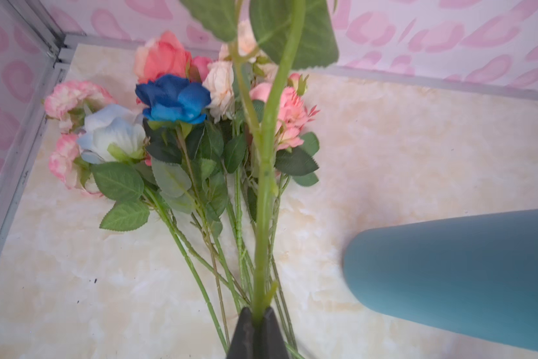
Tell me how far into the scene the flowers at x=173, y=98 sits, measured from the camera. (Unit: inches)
About 8.8 inches.
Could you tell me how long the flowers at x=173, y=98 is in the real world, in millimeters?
About 76 millimeters.
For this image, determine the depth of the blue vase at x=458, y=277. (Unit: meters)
About 0.144 meters.
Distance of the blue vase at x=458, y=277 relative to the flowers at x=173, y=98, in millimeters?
About 273 millimeters.
